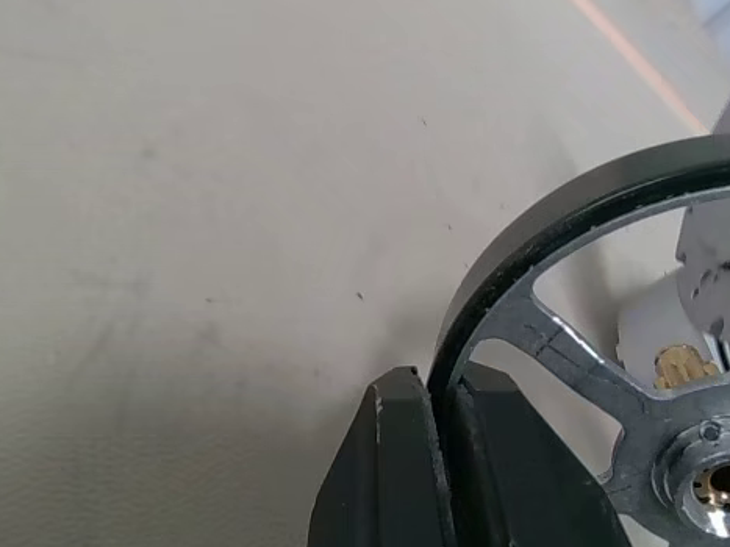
the point at column 200, row 449 depth estimate: 9.1 cm
camera depth of the point at column 724, row 389: 8.3 cm
depth of the point at column 346, row 42: 16.5 cm
the point at column 494, row 266 camera depth: 8.1 cm
the point at column 457, row 141 or the point at column 97, row 85 farther away: the point at column 457, row 141
